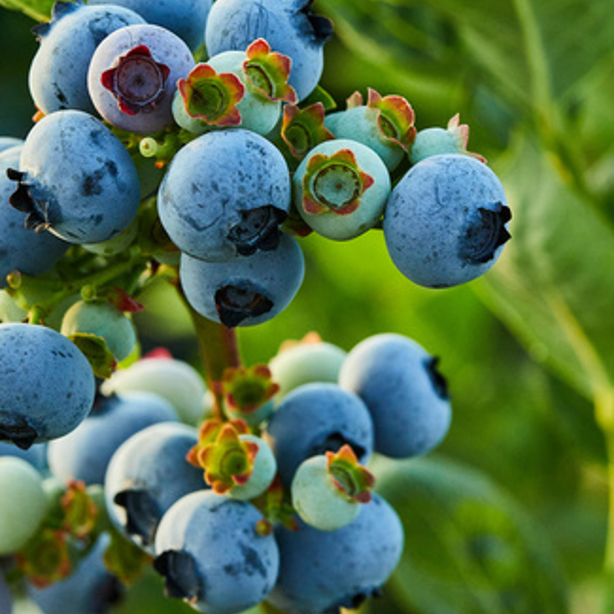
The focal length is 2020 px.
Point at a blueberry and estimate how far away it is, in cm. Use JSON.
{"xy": [225, 195], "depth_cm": 23.2}
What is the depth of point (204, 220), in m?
0.233
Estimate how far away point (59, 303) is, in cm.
25.5
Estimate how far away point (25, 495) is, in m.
0.274
